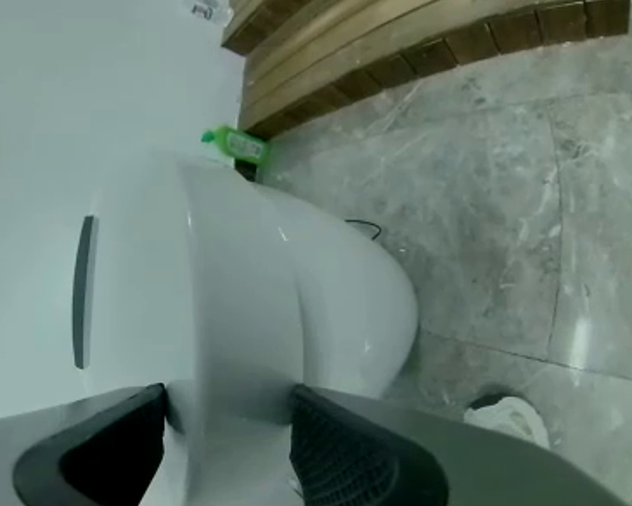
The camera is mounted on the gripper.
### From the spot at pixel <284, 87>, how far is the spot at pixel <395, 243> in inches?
19.9 inches

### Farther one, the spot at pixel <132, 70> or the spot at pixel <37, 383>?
the spot at pixel <132, 70>

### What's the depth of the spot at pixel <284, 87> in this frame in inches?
26.3 inches

